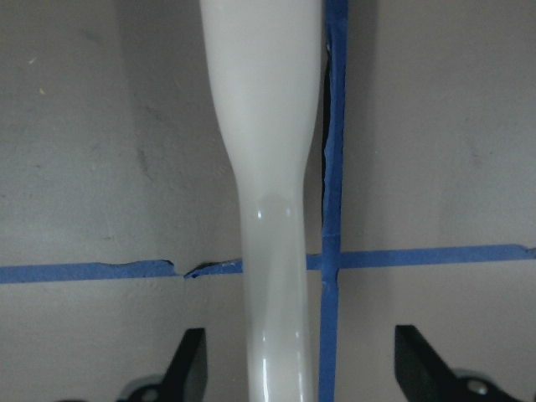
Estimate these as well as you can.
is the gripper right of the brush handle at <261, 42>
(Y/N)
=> Y.
